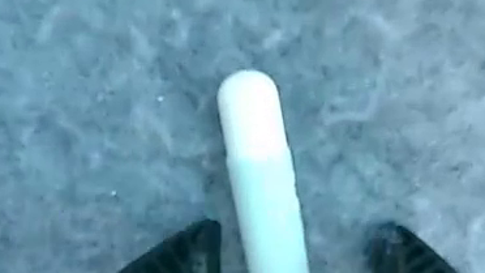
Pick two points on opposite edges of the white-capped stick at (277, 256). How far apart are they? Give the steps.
Actual size ≈ 1.2 cm
Endpoints: (246, 261), (307, 252)
Apparent size = √((307 - 246)² + (261 - 252)²) = 62 px
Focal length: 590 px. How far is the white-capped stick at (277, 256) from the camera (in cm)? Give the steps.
Distance from the camera = focal length · actual size / apparent size = 590 · 1.2 / 62 = 11.4 cm
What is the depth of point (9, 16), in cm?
10.8
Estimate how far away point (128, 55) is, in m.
0.109
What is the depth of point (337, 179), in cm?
11.4
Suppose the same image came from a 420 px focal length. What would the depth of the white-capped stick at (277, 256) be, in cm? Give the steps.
Distance from the camera = focal length · actual size / apparent size = 420 · 1.2 / 62 = 8.1 cm
